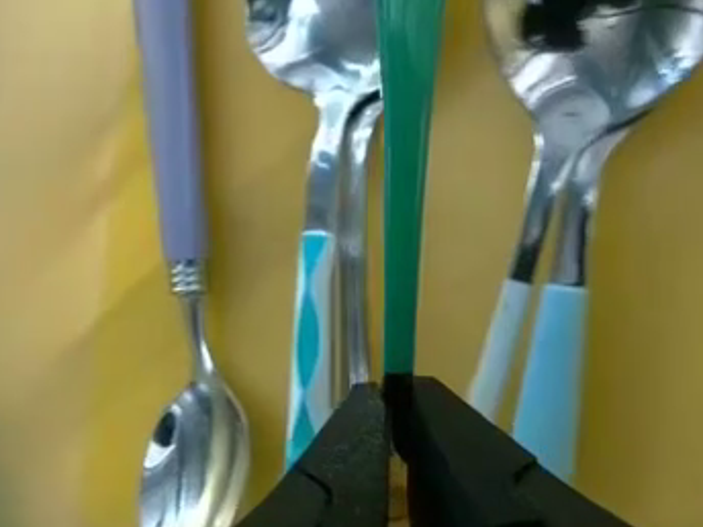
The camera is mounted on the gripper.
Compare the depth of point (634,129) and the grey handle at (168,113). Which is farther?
The grey handle at (168,113) is deeper.

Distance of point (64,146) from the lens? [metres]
The depth is 0.192 metres.

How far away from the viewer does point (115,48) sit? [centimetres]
It's about 17.9 centimetres away.

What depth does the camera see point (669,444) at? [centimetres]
Looks like 12.1 centimetres.

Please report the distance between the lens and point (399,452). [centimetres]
Around 9.0 centimetres.

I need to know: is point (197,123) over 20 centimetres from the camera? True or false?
False

